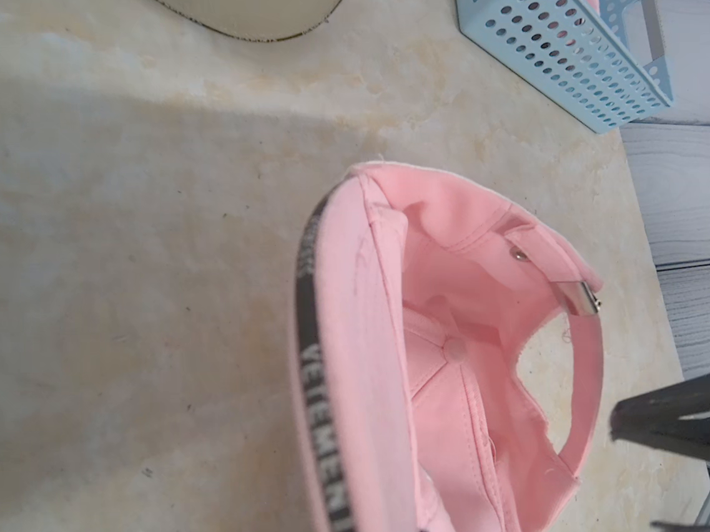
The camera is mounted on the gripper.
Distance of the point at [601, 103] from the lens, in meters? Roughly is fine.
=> about 0.44 m
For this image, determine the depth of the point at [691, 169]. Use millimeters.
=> about 535 mm
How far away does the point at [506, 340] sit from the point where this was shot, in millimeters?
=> about 206 mm
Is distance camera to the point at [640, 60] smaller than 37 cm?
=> nope
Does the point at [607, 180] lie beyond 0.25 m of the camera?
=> yep
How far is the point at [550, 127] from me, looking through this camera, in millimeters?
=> about 422 mm
